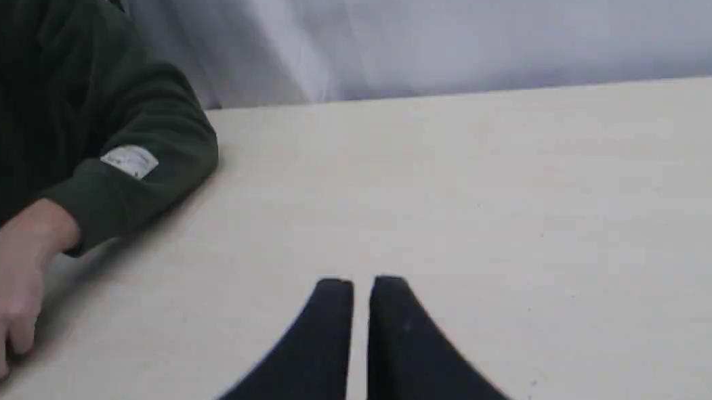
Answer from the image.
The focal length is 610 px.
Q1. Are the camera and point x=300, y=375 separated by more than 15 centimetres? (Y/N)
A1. N

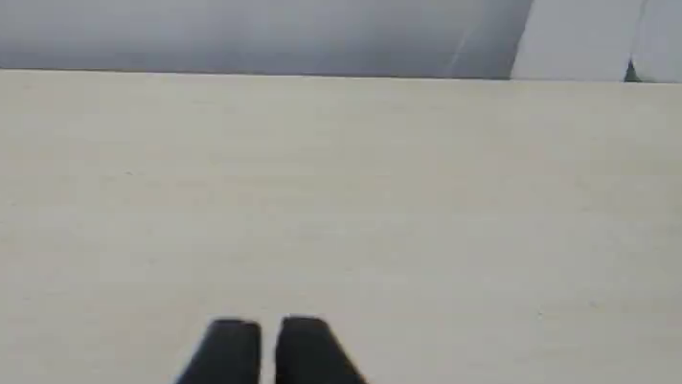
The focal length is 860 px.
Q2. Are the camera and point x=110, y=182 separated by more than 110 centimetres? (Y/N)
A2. N

